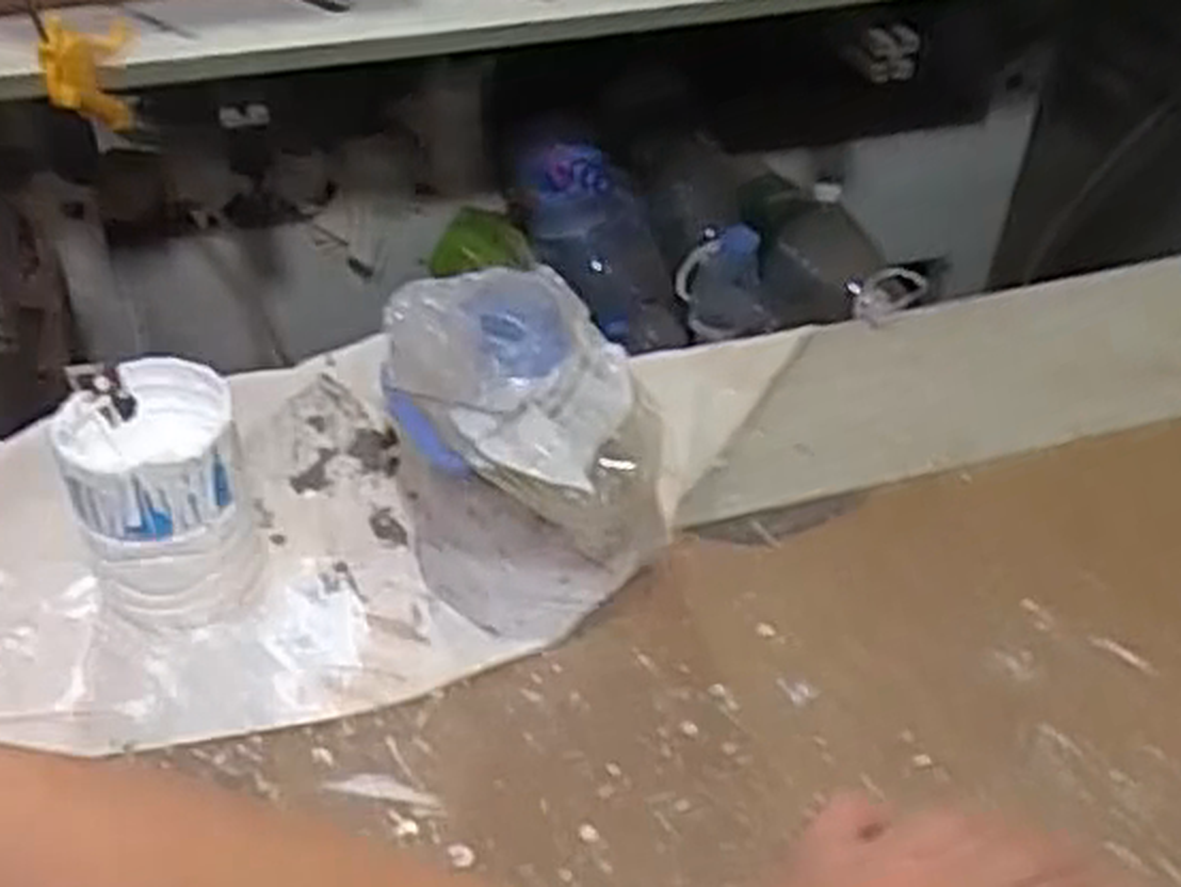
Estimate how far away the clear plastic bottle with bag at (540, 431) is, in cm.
47.4
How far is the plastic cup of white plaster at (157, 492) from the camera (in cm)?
47.5
